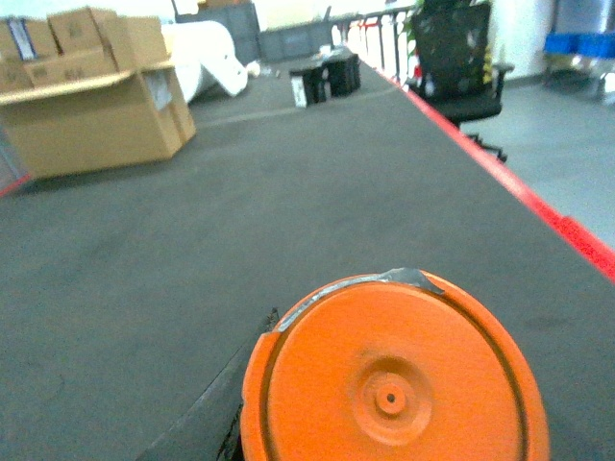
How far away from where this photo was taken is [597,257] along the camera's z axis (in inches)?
19.00

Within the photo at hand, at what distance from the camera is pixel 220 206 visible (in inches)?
31.74

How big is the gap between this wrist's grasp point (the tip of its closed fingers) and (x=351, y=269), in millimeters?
447

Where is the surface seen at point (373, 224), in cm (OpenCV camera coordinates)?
(9.8, -2.5, 64.5)

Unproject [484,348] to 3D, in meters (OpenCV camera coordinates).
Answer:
(0.029, 0.019, 0.066)

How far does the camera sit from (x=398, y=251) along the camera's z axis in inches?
22.30

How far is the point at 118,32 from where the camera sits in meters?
0.99

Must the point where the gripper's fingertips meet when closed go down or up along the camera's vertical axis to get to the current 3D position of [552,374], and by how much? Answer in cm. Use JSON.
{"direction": "down", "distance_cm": 10.3}

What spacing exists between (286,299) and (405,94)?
3.544ft

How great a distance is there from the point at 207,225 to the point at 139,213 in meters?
0.20

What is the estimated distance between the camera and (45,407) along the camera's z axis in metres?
0.42

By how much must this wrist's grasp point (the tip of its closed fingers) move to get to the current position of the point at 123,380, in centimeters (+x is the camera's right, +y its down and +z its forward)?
(-22.5, 13.7, 33.3)

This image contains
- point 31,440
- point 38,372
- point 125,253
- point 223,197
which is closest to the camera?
point 31,440

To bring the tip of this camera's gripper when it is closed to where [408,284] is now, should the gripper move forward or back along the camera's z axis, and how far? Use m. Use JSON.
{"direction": "back", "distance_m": 0.030}

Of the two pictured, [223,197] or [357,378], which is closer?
[357,378]

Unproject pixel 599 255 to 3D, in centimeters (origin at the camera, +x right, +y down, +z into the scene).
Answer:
(36.0, 2.1, 48.6)

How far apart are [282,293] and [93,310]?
0.927 ft

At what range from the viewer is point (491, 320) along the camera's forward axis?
0.07m

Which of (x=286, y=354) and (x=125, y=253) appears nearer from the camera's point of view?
(x=286, y=354)

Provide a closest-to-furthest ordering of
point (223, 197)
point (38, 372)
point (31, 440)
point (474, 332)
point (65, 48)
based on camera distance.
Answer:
point (474, 332), point (31, 440), point (38, 372), point (223, 197), point (65, 48)

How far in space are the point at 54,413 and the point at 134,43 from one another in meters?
0.95

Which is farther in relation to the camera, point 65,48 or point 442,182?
point 65,48

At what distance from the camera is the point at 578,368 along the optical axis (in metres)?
0.36

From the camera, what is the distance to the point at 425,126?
3.378 ft

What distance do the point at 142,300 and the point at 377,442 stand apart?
56.7cm

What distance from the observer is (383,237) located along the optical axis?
1.980 ft
